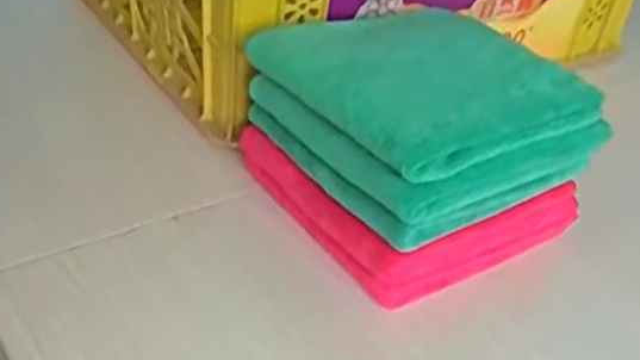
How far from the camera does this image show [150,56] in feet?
2.539

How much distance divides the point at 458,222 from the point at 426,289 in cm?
5.0

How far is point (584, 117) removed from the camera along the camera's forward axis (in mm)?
528

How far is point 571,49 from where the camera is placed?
85.2cm

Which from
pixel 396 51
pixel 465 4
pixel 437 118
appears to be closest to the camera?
pixel 437 118

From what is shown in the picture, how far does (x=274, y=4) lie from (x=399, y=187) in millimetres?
209

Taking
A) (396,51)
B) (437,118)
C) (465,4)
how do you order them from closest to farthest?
(437,118) < (396,51) < (465,4)

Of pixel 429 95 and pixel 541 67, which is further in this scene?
pixel 541 67

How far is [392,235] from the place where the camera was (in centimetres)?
49.6

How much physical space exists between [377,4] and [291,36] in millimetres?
128

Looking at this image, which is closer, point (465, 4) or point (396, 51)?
point (396, 51)

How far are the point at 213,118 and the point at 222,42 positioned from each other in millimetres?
62

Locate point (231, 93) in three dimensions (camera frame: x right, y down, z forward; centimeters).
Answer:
(-6.6, -6.5, 64.6)

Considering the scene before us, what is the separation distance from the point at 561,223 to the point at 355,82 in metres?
0.181

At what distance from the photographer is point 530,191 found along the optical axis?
1.781 ft

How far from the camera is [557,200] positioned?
569 millimetres

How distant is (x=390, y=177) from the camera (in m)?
0.470

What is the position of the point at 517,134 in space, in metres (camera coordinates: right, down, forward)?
(0.115, -0.027, 0.498)

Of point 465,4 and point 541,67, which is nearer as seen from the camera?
point 541,67

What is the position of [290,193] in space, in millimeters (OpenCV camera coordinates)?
(-20, 9, 561)

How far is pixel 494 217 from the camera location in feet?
1.772

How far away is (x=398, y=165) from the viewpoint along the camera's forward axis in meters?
0.453

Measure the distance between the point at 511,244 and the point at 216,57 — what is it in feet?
0.853
